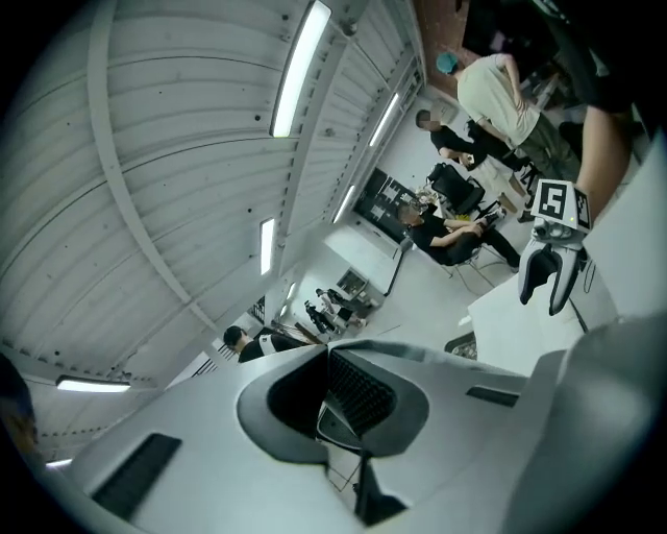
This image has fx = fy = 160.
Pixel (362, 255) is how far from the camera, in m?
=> Around 4.67 metres.
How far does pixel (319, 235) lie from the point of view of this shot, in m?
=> Around 4.50 metres.
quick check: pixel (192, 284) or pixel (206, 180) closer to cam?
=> Pixel (206, 180).
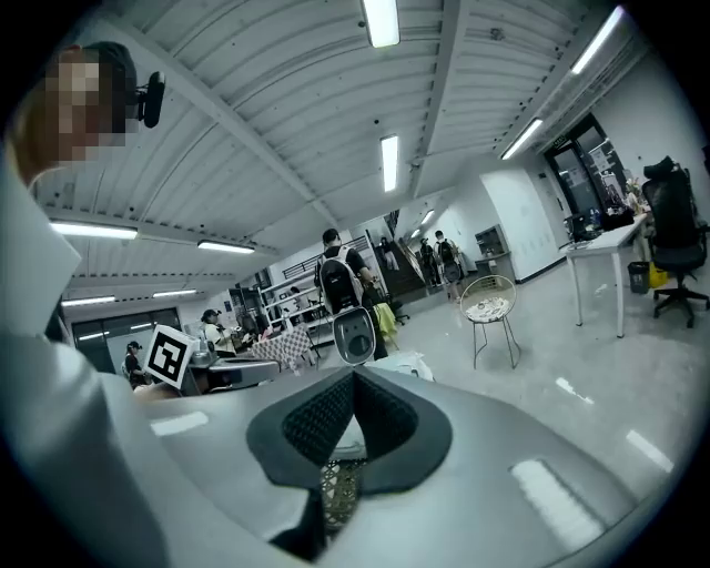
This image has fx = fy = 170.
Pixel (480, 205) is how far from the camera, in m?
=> Around 2.99 metres.
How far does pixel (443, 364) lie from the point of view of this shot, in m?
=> Around 1.59 metres.
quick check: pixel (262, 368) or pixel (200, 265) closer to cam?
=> Pixel (262, 368).
